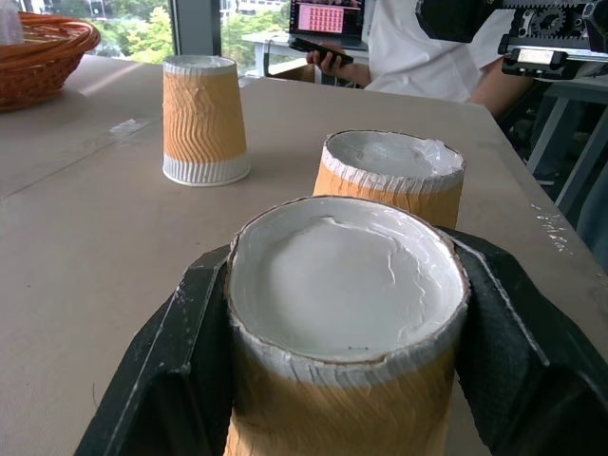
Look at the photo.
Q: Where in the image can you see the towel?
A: No towel in view
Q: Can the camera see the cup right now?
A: Yes
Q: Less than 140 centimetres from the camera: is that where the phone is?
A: Yes
